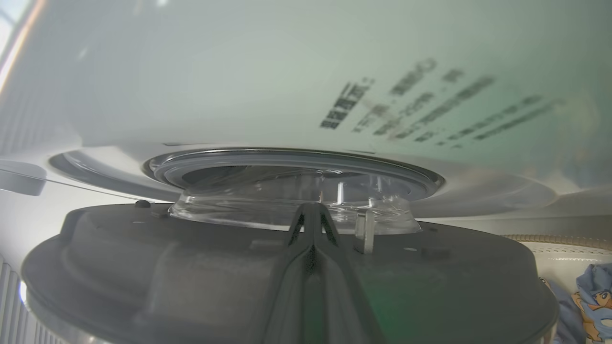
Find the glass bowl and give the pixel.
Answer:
[267, 210]

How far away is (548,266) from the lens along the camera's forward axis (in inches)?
15.31
